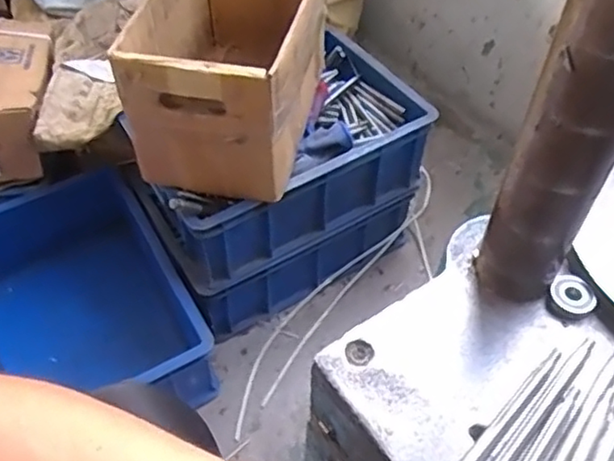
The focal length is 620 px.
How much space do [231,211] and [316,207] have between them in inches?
5.89

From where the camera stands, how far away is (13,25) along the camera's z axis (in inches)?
44.07

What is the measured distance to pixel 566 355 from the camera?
48.0cm

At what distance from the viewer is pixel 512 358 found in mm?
487

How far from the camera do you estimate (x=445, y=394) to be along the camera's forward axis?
47.0 cm

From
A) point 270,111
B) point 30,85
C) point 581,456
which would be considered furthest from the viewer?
point 30,85

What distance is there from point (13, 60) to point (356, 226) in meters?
0.642

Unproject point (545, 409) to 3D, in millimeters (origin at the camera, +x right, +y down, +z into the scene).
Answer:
(168, 125, 450)

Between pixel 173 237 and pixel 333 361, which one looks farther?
pixel 173 237

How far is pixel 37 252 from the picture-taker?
1011 millimetres

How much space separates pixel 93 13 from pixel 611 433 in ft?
3.469

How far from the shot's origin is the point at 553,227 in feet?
1.487

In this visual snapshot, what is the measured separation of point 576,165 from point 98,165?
2.705 feet

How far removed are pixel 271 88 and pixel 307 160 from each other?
22.0 cm

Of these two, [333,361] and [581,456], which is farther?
[333,361]

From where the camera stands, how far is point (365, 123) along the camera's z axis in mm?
949

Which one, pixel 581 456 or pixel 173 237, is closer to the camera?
pixel 581 456

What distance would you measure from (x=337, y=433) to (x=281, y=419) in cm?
41.8

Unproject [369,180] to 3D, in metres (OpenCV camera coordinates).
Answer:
(0.091, -0.076, 0.909)

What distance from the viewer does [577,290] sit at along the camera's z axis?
0.509 metres

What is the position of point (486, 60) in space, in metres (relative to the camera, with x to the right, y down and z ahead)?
(0.355, -0.337, 1.209)

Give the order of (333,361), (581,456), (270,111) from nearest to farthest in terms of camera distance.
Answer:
(581,456) < (333,361) < (270,111)

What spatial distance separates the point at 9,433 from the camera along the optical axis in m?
0.316
